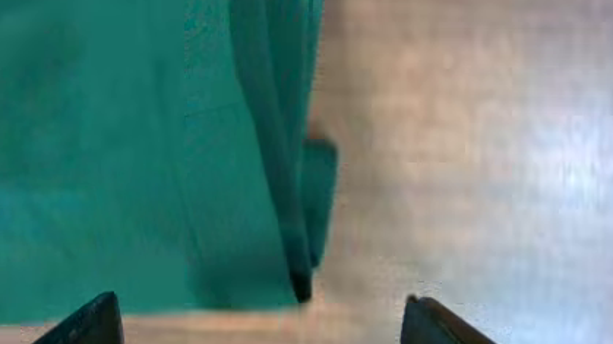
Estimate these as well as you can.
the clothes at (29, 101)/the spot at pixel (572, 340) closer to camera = clothes at (29, 101)
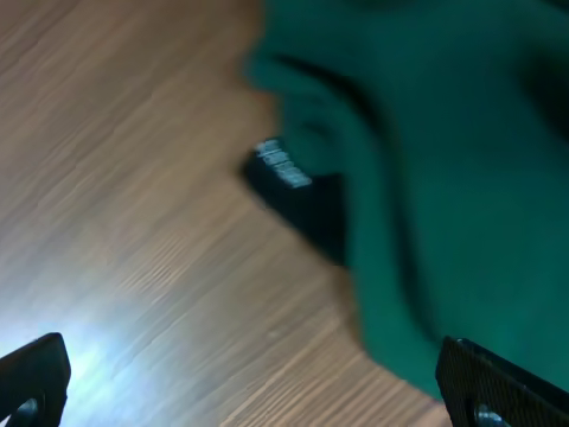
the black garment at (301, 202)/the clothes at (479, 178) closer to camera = clothes
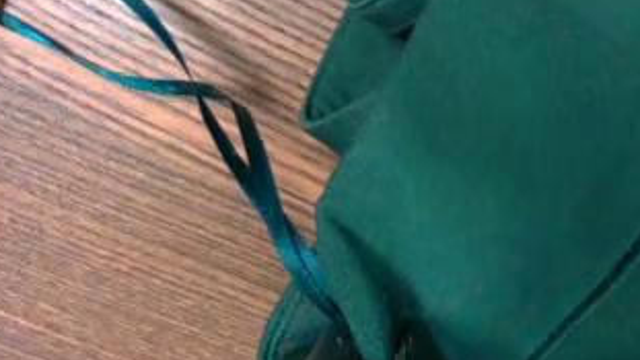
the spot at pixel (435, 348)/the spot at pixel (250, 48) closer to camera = spot at pixel (435, 348)
